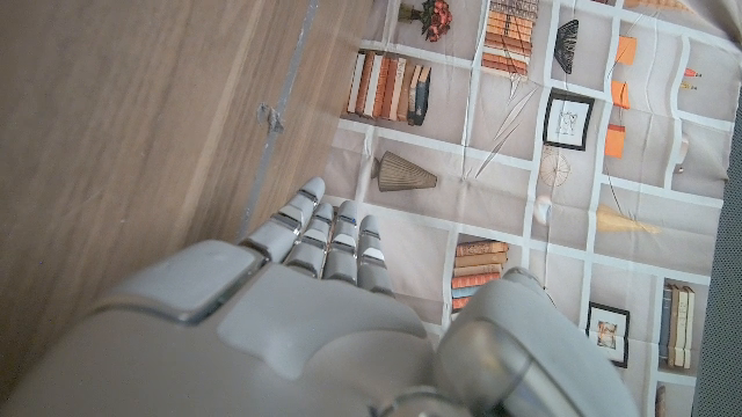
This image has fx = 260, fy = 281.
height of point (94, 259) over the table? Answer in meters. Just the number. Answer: 0.000
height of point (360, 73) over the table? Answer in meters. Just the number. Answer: 0.017
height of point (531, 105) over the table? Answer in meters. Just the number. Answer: 0.381
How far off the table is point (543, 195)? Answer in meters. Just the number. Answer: 0.447
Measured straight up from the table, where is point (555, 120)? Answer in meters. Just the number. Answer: 0.437
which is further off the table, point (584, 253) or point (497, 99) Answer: point (584, 253)
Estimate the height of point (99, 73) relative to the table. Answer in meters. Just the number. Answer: 0.000
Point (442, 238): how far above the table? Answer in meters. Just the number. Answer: 0.260
